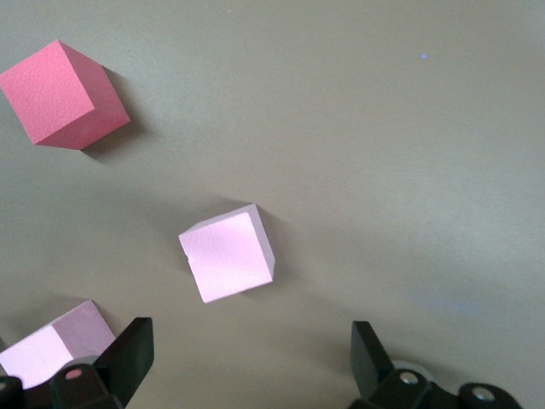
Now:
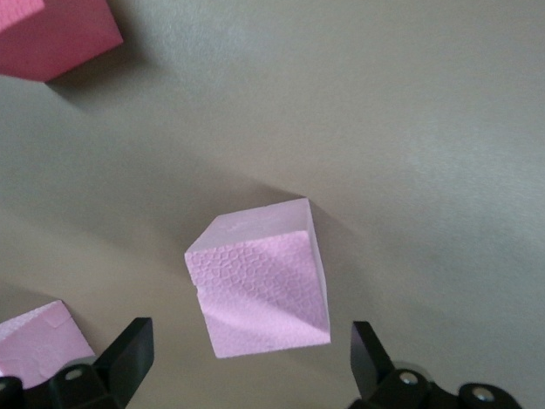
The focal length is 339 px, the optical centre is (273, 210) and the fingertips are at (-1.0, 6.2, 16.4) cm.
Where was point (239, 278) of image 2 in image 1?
[213, 246]
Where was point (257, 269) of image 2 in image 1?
[223, 240]
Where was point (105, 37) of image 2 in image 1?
[120, 119]
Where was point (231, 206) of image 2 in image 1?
[206, 215]
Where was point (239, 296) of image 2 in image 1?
[213, 258]
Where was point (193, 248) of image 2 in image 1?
[183, 233]
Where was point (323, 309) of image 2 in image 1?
[264, 260]
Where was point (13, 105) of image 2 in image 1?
[59, 166]
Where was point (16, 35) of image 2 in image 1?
[75, 124]
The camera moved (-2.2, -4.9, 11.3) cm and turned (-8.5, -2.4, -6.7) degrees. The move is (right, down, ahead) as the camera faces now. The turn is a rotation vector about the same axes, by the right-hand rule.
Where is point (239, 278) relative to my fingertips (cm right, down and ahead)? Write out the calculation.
In image 1: (213, 246)
Lens distortion: small
Corrected for the turn = (213, 246) rotated by (8.5, 2.4, 6.7) degrees = (227, 189)
Shift in y = 189 - 278 = -89 px
Pixels from centre = 189 - 210 = -21 px
Depth = (focal length * move down - pixels from centre * move ahead) / shift = (339 * (-4.9) - (-21) * 11.3) / (-89) = (-1661.1 - (-237.3)) / (-89) = -1423.8 / (-89) = 16.0 cm
Right of the camera = (x - centre x) * depth / focal length = (239 - 273) * 16.0 / 339 = -1.6 cm
Down from the camera = (y - centre y) * depth / focal length = (278 - 210) * 16.0 / 339 = 3.2 cm
Offset = (right, down, depth) - fingertips = (-1.6, 3.2, 16.0) - (-1.0, 6.2, 16.4) = (-0.6, -3.0, -0.4) cm
Between the fingers? no
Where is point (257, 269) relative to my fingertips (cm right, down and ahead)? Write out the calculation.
In image 1: (223, 240)
Lens distortion: small
Corrected for the turn = (223, 240) rotated by (8.5, 2.4, 6.7) degrees = (237, 185)
Shift in y = 185 - 269 = -84 px
Pixels from centre = 185 - 210 = -25 px
Depth = (focal length * move down - pixels from centre * move ahead) / shift = (339 * (-4.9) - (-25) * 11.3) / (-84) = (-1661.1 - (-282.5)) / (-84) = -1378.6 / (-84) = 16.4 cm
Right of the camera = (x - centre x) * depth / focal length = (257 - 273) * 16.4 / 339 = -0.8 cm
Down from the camera = (y - centre y) * depth / focal length = (269 - 210) * 16.4 / 339 = 2.9 cm
Offset = (right, down, depth) - fingertips = (-0.8, 2.9, 16.4) - (-1.0, 6.2, 16.4) = (0.2, -3.3, 0.0) cm
Between the fingers? no
